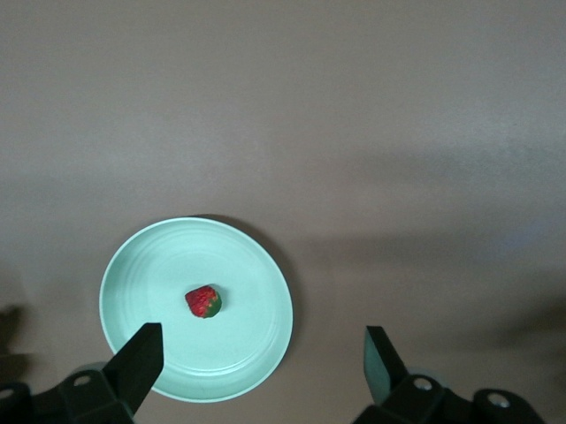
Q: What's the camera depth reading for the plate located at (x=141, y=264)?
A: About 358 mm.
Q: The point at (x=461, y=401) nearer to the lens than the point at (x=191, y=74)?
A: yep
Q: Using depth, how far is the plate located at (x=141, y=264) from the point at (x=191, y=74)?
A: Best guess: 200 mm.
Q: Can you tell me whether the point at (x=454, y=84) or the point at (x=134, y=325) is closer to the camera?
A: Going with the point at (x=454, y=84).
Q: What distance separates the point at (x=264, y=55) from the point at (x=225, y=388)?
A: They're about 342 mm apart.
